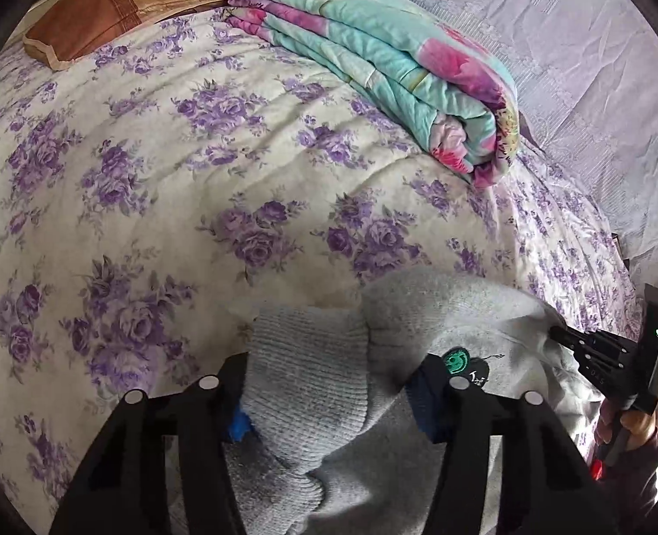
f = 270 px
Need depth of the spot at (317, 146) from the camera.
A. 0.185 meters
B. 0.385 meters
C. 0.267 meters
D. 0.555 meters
A. 0.185 meters
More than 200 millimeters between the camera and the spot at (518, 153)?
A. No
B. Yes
B. Yes
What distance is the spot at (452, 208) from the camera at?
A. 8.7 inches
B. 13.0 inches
A. 8.7 inches
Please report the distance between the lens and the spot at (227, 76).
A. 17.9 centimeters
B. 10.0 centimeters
A. 17.9 centimeters
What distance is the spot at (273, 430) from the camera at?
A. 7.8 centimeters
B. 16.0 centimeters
A. 7.8 centimeters
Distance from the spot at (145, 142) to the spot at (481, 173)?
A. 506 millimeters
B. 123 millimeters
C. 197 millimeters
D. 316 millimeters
D. 316 millimeters
